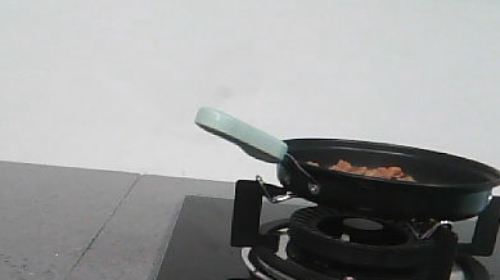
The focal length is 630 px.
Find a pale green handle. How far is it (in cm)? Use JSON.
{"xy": [238, 132], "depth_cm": 36.1}
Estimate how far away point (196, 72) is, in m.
0.704
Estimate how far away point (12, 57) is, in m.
0.699
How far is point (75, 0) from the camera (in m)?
0.679
